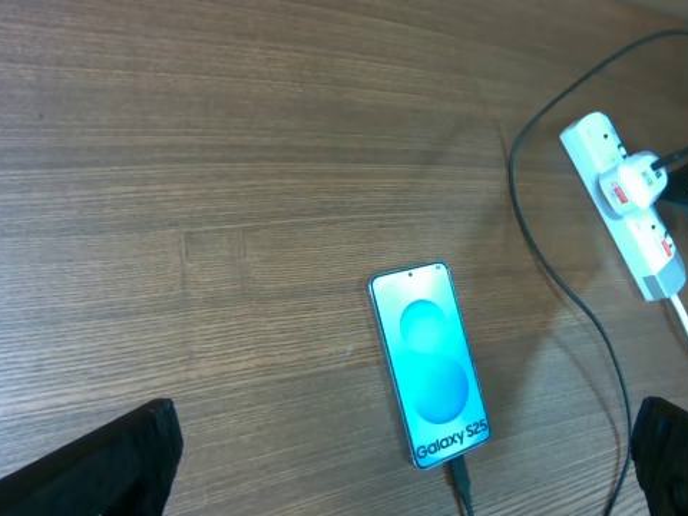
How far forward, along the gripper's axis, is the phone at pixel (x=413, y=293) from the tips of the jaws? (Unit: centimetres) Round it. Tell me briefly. Around 24 centimeters to go.
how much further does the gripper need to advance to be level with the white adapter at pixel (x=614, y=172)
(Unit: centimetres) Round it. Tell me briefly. Estimated 37 centimeters.
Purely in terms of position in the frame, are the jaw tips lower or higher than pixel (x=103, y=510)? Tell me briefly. The jaw tips are higher in the frame.
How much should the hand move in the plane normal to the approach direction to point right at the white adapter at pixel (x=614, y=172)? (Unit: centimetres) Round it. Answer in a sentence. Move 20 centimeters right and 5 centimeters down.
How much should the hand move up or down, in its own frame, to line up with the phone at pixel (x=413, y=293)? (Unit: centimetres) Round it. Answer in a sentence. It's 11 centimeters down in the gripper's frame.
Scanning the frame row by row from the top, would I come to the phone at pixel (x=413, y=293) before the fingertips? Yes.
